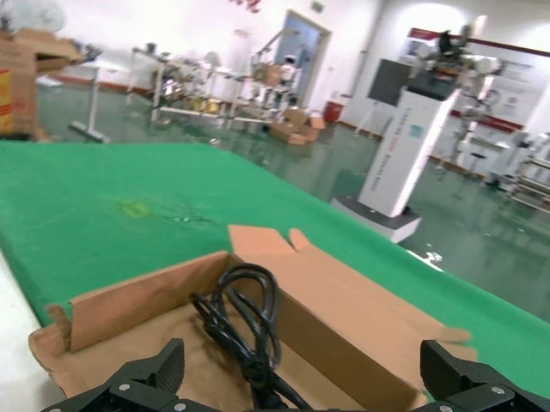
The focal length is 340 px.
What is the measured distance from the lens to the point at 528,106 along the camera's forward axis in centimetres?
523.5

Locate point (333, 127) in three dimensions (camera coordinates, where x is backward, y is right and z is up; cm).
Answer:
(-682.1, 115.3, 163.4)

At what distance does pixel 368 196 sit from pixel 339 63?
4773 mm

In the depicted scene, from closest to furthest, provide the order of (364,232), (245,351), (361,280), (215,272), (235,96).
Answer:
(245,351) < (215,272) < (361,280) < (364,232) < (235,96)

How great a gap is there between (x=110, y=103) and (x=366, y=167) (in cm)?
354.2

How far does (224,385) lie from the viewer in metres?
0.291

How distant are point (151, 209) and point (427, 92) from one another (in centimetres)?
208.3

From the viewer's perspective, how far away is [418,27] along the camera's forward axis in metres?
6.036

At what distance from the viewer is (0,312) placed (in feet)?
0.983

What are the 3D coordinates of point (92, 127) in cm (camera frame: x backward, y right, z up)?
(-326.3, -180.2, 78.8)

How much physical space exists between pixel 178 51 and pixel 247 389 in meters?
5.323

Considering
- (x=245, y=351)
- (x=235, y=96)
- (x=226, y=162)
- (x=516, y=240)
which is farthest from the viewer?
(x=235, y=96)

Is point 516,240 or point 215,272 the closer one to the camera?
point 215,272

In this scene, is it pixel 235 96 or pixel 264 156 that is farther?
pixel 235 96

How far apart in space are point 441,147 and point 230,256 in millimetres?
5706

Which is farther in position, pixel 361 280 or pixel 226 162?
pixel 226 162

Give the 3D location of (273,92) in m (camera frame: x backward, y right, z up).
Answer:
(-5.169, -0.049, 1.781)

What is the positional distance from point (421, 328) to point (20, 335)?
44.5cm

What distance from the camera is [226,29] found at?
5.034 meters

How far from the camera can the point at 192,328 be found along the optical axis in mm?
338

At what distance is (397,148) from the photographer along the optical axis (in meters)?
2.263

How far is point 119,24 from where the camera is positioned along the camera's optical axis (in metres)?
4.327

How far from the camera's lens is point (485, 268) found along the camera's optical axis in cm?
276.4
